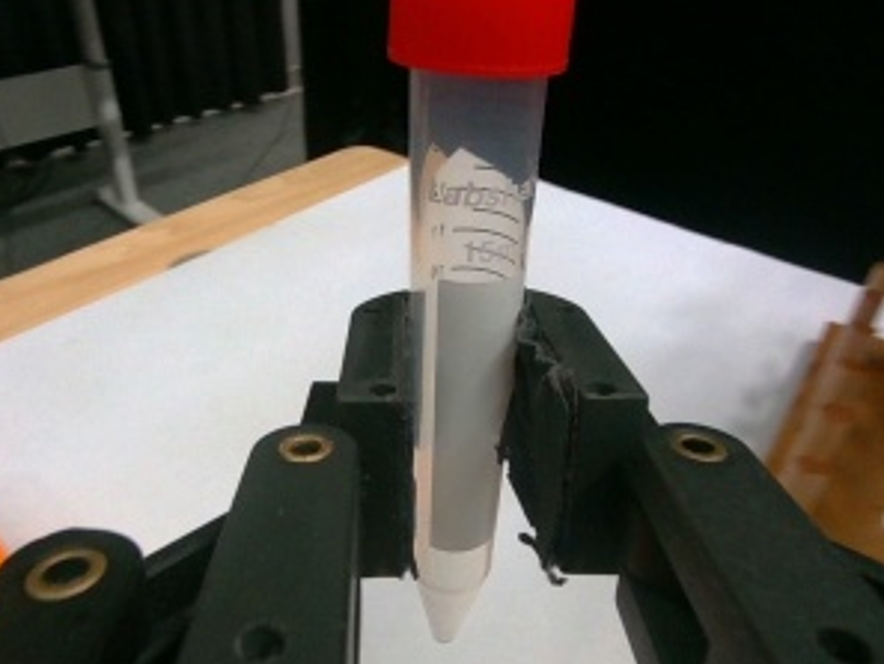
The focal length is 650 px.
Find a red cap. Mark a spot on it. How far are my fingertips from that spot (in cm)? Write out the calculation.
Where the fingertips would meet: at (456, 368), depth ≈ 11.4 cm
Red cap: at (477, 19), depth ≈ 6.2 cm
Forward = object depth - fingertip depth = 6.2 - 11.4 = -5.2 cm
Right of the fingertips ≈ -0.2 cm
Down from the fingertips ≈ -3.7 cm
Straight-line distance = sqrt(forward^2 + right^2 + down^2) = sqrt((-5.2)^2 + (-0.2)^2 + (-3.7)^2) = 6.4 cm
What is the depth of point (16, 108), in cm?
150.2
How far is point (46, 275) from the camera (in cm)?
42.6
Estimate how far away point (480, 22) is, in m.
0.062
